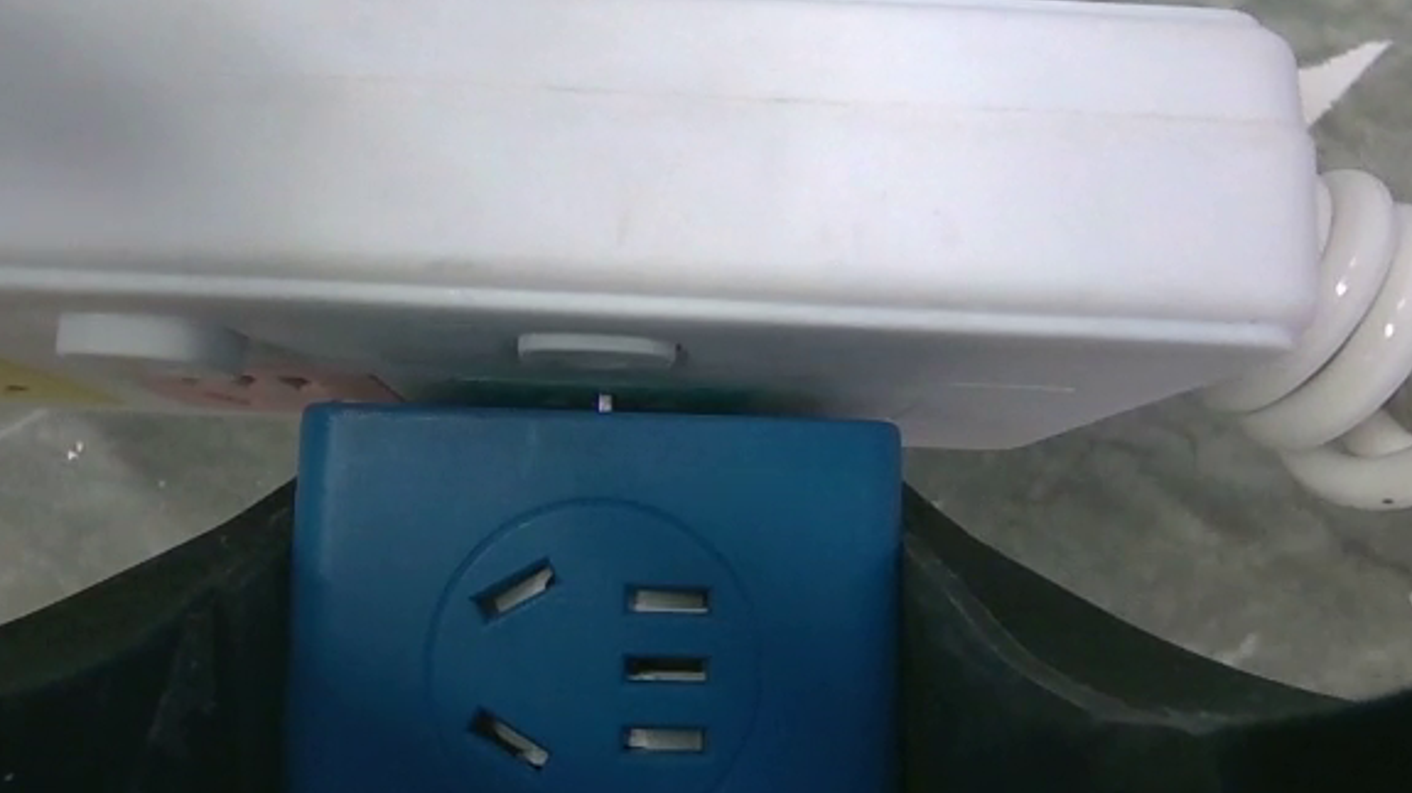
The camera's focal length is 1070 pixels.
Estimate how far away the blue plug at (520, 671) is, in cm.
9.8
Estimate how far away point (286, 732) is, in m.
0.102
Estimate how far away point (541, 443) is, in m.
0.100
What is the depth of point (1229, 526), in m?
0.184
